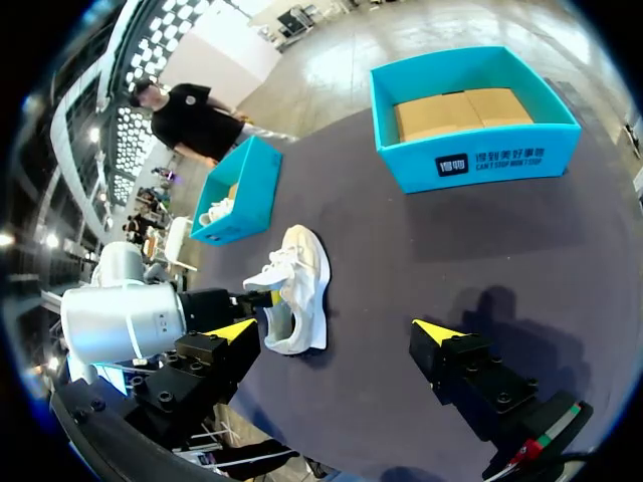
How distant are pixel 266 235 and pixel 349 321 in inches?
14.58

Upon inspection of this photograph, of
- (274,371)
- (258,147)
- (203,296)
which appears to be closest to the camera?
(203,296)

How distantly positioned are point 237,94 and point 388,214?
6176 mm

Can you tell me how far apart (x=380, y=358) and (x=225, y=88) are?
21.090 feet

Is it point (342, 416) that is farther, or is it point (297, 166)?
point (297, 166)

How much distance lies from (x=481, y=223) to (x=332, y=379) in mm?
420

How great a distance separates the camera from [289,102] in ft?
8.739

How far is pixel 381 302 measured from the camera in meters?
0.376

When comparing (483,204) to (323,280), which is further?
(323,280)

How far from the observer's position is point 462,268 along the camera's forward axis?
31.0 cm

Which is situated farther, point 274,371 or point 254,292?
point 274,371

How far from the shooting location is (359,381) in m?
0.351

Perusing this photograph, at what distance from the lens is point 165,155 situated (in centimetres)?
520.3

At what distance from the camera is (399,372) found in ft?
1.043

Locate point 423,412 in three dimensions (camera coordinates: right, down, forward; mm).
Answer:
(156, 294, 266)

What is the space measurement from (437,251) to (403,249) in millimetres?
65

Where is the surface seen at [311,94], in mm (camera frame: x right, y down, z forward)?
(-332, -2129, 2390)

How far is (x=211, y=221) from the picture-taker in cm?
70.3

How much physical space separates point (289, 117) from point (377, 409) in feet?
10.093

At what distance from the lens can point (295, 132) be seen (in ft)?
7.404

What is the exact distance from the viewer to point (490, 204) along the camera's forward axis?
0.990 ft

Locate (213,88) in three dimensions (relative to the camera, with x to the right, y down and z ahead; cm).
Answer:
(-328.4, -425.4, 376.2)

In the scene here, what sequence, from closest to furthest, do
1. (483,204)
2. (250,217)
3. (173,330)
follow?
(173,330) < (483,204) < (250,217)
